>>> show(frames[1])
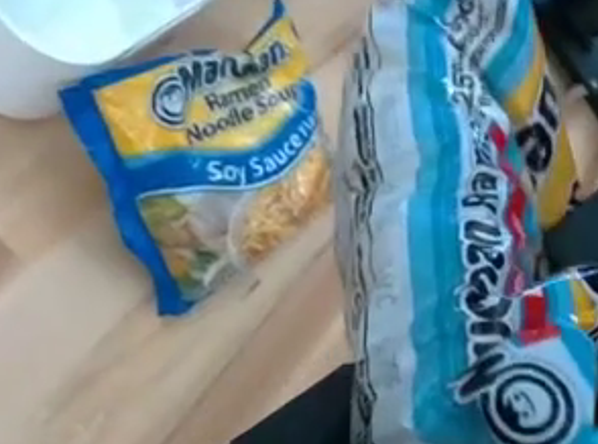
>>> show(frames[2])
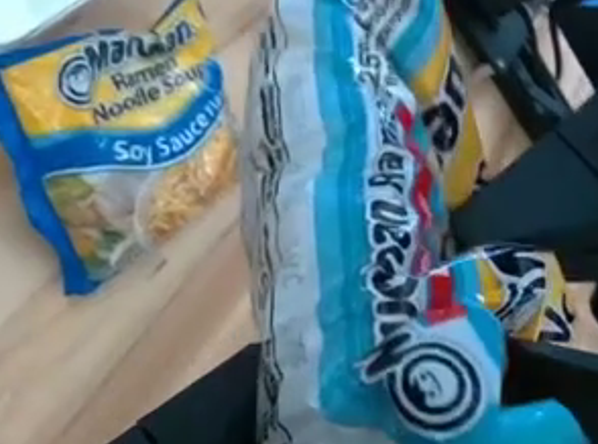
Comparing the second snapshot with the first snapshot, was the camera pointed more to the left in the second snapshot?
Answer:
no
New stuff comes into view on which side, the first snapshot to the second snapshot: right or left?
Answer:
right
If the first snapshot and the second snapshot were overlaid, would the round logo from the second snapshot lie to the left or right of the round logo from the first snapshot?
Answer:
left
